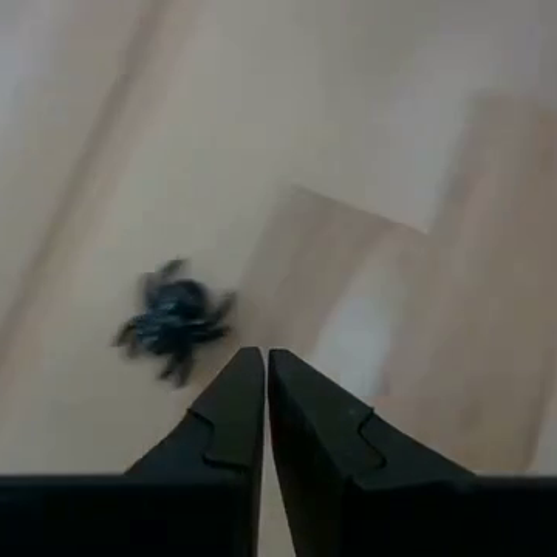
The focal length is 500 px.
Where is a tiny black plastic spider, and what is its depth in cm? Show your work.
Position in the image: (172, 316)
Edge pixels: (150, 356), (200, 282)
Apparent span = sqrt((200 - 150)^2 + (356 - 282)^2) = 89 px
Real span: about 2.5 cm
Depth = focal length * real span / apparent span = 500 * 2.5 / 89 = 14.0 cm
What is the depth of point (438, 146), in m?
0.14
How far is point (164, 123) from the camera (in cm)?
15.1
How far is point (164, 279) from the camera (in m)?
0.14
